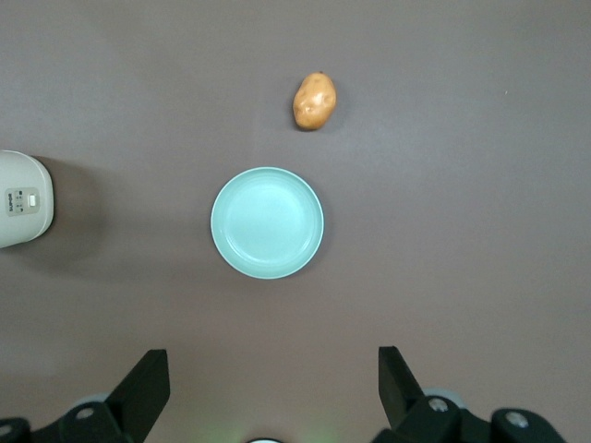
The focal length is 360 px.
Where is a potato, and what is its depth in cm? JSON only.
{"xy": [315, 101], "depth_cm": 56.9}
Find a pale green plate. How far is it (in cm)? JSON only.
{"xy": [268, 219], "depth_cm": 63.8}
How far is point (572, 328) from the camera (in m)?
0.67
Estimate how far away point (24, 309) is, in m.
0.67
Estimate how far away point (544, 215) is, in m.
0.64
